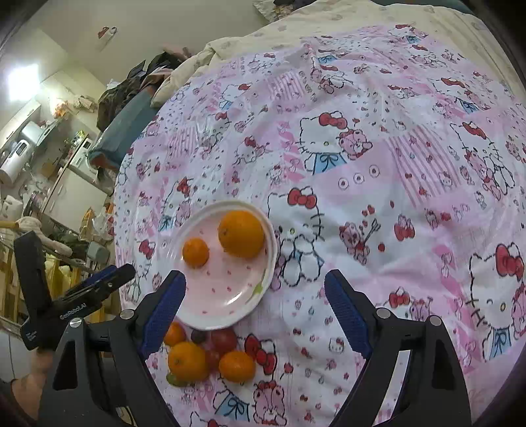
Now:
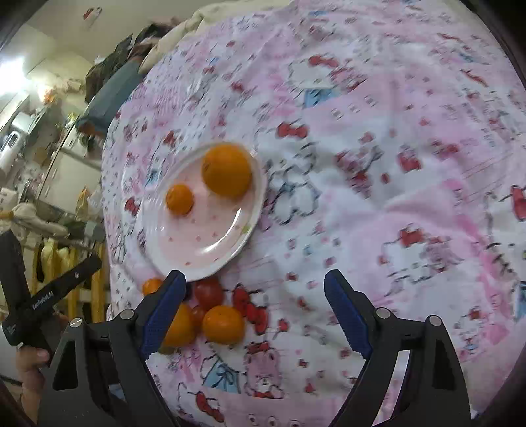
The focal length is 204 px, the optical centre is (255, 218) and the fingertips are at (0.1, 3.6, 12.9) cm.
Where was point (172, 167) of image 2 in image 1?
[188, 218]
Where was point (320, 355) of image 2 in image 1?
[318, 392]
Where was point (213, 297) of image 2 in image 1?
[228, 343]
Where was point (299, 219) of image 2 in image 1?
[305, 284]
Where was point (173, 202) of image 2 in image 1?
[190, 255]
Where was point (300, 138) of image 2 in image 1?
[309, 207]
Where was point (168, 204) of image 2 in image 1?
[184, 255]
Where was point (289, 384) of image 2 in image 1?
[291, 413]
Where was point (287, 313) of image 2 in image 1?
[292, 359]
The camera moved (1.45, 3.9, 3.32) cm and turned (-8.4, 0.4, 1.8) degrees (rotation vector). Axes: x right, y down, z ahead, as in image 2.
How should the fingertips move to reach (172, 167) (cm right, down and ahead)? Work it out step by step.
Same point in image 1: (188, 218)
Lens distortion: too large to triangulate
Estimated depth: about 30.7 cm
Right of the camera: about -13.5 cm
Down from the camera: about -8.5 cm
Offset = (right, down, depth) - fingertips = (-13.5, -8.5, 30.7) - (0.1, 3.6, 12.9) = (-13.6, -12.1, 17.8) cm
If I closed now, would that point be between the fingertips? no
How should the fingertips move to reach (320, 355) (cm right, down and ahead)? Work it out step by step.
Same point in image 1: (318, 392)
Lens distortion: too large to triangulate
Estimated depth: about 13.5 cm
Right of the camera: about 5.5 cm
Down from the camera: about 11.4 cm
Offset = (right, down, depth) - fingertips = (5.5, 11.4, 13.5) - (0.1, 3.6, 12.9) = (5.4, 7.8, 0.6) cm
If I closed now, would that point be between the fingertips? no
